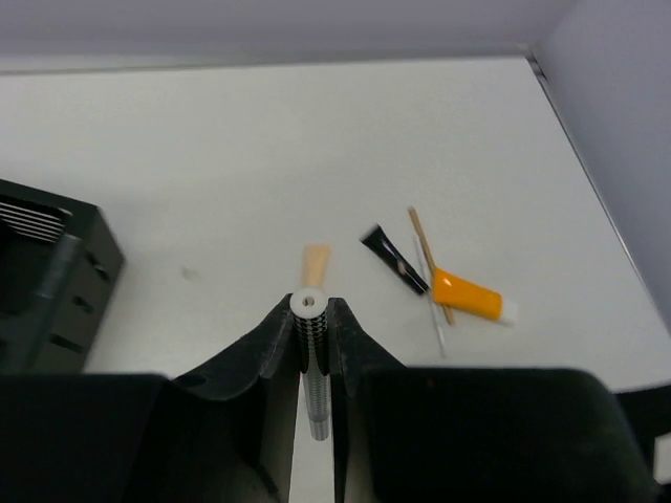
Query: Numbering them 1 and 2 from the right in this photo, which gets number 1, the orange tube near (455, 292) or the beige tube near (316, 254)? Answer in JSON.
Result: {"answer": "the orange tube"}
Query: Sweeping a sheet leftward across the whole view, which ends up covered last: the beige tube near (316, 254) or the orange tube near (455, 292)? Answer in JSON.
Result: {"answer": "the beige tube"}
